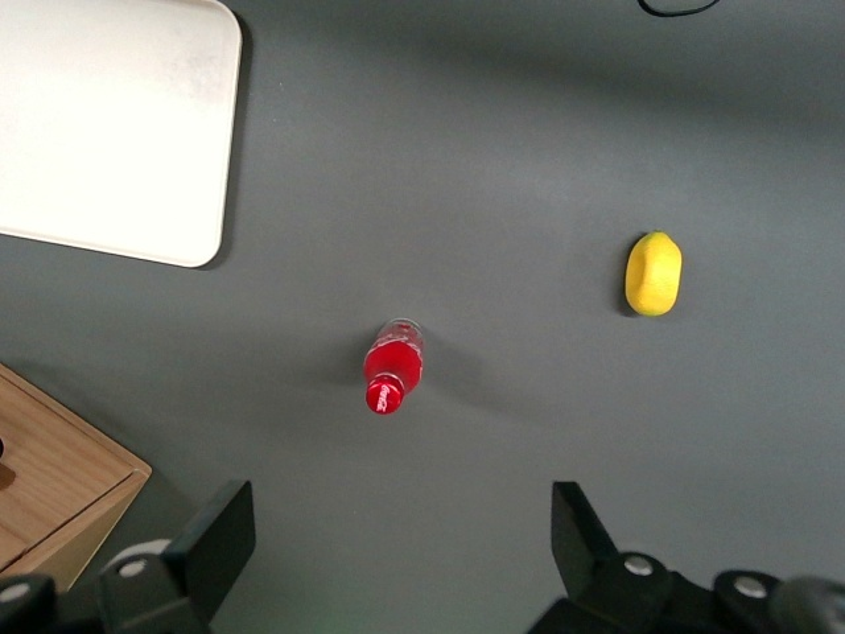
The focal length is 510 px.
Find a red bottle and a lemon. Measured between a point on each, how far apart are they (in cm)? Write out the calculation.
Red bottle: at (394, 357), depth ≈ 43.4 cm
Lemon: at (652, 276), depth ≈ 50.2 cm
Offset in the image plane ≈ 26.2 cm
Depth offset = 50.2 - 43.4 = 6.8 cm
Distance = sqrt(offset in the image plane^2 + depth offset^2) = sqrt(26.2^2 + 6.8^2) = 27.1 cm
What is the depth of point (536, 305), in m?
0.558
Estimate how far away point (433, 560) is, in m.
0.615
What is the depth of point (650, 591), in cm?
8.8
